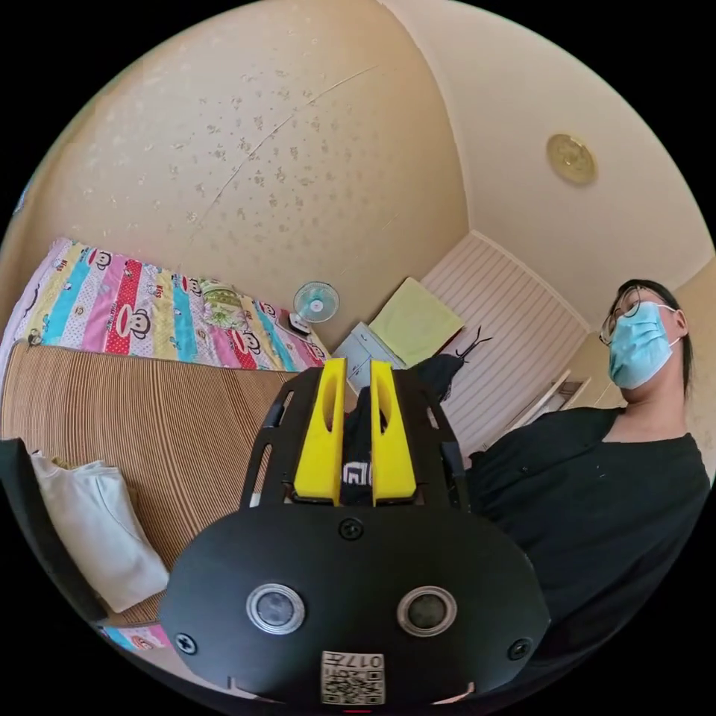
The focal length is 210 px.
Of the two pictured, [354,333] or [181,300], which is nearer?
[181,300]

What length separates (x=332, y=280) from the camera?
1905 mm

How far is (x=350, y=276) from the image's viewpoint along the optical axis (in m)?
2.012

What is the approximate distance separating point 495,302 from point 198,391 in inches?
122.68

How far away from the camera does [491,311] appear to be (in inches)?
94.71

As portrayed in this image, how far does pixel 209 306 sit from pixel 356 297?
5.309 feet

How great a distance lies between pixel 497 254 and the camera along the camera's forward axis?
7.907 feet

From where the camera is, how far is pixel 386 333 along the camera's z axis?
8.638 ft

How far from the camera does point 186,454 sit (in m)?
0.467

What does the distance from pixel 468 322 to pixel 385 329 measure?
111.3 cm

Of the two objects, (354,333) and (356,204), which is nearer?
(356,204)

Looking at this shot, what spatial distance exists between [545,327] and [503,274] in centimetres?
91.8

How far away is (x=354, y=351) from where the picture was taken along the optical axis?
2.617 meters

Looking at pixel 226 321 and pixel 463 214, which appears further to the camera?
pixel 463 214

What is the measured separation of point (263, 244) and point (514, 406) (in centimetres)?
305.2

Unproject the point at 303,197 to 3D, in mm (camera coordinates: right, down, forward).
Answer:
(-388, -1133, 1117)

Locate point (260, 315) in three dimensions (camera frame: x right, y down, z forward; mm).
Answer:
(-740, -375, 1430)

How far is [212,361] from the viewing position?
81.8 centimetres

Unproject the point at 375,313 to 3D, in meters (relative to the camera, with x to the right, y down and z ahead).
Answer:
(0.201, -0.712, 2.817)

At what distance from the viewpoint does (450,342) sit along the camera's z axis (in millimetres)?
2530

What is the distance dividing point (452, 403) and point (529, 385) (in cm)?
103.7

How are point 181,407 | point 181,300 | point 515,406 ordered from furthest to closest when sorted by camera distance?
point 515,406, point 181,300, point 181,407

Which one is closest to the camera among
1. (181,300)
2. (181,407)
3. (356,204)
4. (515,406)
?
(181,407)
